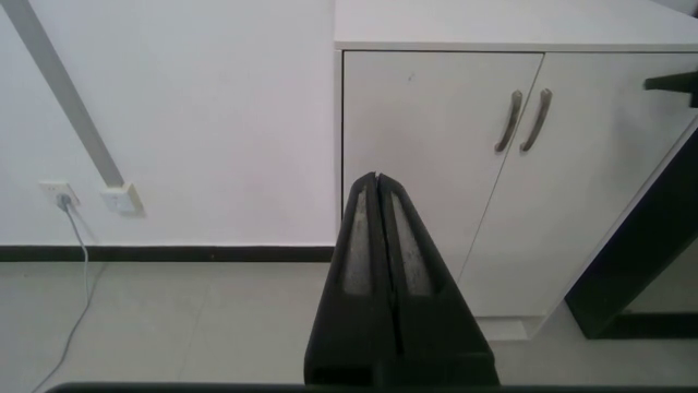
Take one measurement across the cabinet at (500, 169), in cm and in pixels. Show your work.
Actual size ≈ 57.1 cm
Opposite edges: (341, 169), (660, 169)
Apparent size = 660 - 341 = 319 px
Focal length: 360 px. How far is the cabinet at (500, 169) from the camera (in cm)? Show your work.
Depth = focal length · actual size / apparent size = 360 · 57.1 / 319 = 64.4 cm
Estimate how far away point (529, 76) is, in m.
0.52
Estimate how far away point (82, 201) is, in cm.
109.1
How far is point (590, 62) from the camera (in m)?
0.51
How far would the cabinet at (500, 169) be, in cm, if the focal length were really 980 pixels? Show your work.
Depth = focal length · actual size / apparent size = 980 · 57.1 / 319 = 175.4 cm
